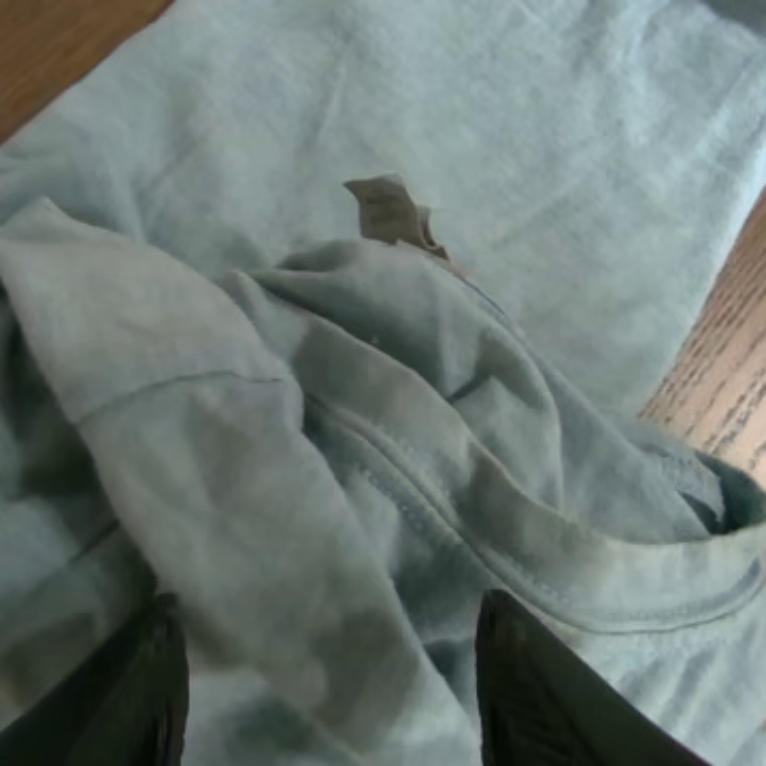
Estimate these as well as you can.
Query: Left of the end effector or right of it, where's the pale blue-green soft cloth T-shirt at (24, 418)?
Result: Left, no doubt.
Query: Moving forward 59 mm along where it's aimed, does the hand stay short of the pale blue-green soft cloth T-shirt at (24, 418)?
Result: no
